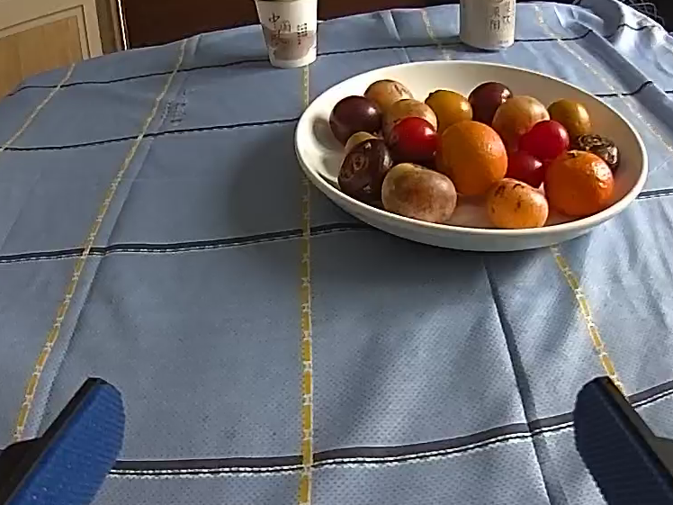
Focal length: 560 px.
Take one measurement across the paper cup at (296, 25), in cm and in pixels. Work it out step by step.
Physical span ≈ 6.1 cm
Opposite edges: (261, 25), (317, 25)
Span in pixels = 317 - 261 = 56 px
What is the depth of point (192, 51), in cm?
66.0
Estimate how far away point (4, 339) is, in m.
0.296
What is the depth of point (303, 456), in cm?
23.6
